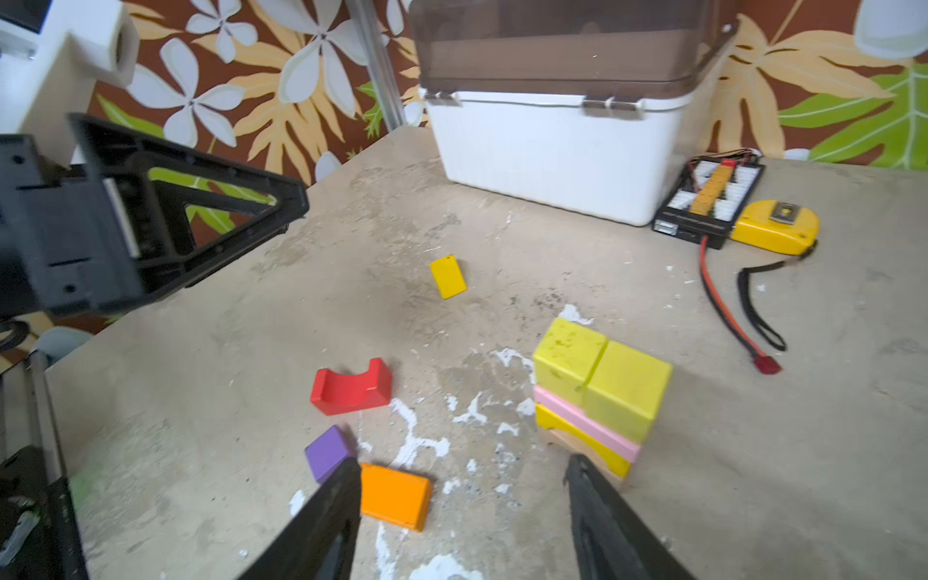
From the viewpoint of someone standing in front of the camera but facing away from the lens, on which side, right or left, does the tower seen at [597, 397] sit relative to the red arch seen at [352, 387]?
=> right
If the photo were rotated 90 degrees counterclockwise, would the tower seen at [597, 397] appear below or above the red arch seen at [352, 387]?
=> above
